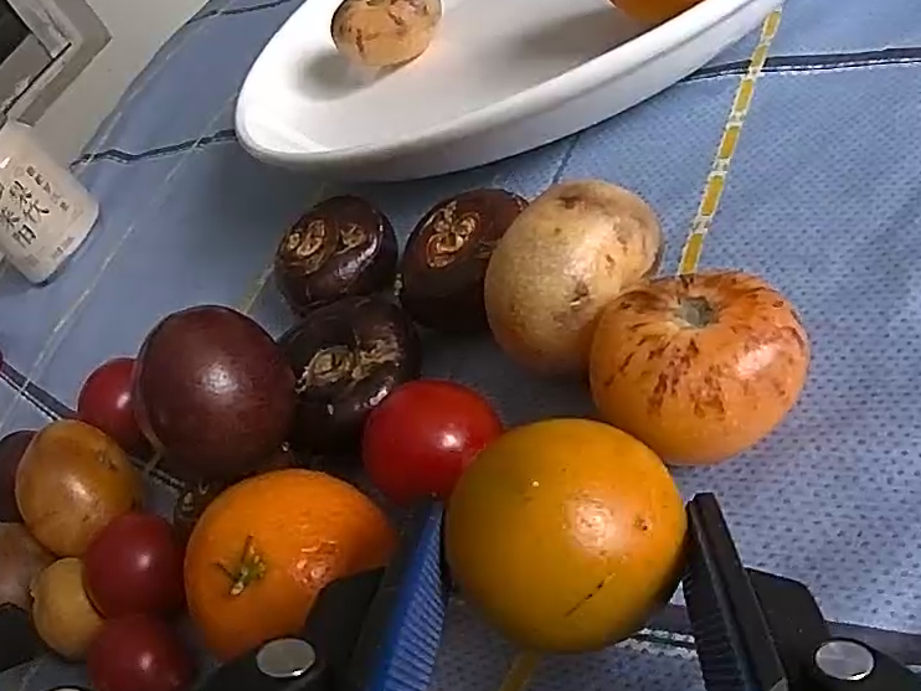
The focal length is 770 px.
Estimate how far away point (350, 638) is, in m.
0.083
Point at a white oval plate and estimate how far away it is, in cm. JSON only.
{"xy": [533, 56], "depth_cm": 26.4}
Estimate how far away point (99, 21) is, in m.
1.201
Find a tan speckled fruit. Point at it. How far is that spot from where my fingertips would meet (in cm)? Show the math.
Where the fingertips would meet: pixel (574, 534), depth ≈ 12.9 cm
Tan speckled fruit: pixel (580, 246), depth ≈ 15.0 cm
Ahead = object depth - fingertip depth = 15.0 - 12.9 = 2.1 cm
Right of the fingertips ≈ 0.1 cm
Down from the fingertips ≈ -5.2 cm
Straight-line distance = √(ahead² + right² + down²) = √(2.1² + 0.1² + (-5.2)²) = 5.6 cm
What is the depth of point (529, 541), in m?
0.103
